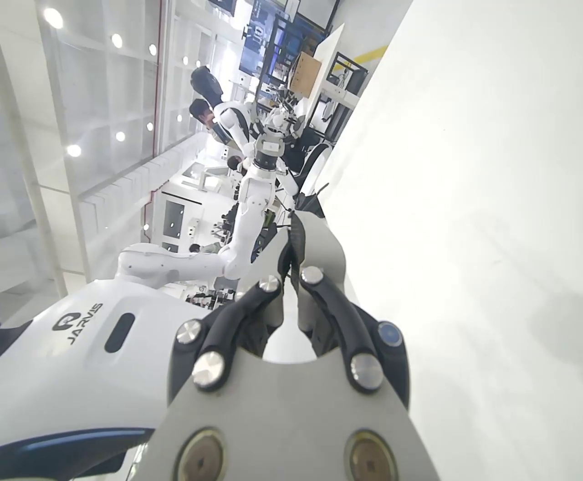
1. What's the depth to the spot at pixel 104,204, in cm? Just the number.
339
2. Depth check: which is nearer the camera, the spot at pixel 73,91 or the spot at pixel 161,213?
spot at pixel 73,91
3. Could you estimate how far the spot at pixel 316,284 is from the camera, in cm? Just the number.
8
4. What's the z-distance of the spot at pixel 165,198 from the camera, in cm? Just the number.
477
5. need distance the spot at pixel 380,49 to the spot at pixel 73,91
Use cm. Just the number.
383
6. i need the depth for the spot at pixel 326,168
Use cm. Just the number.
71
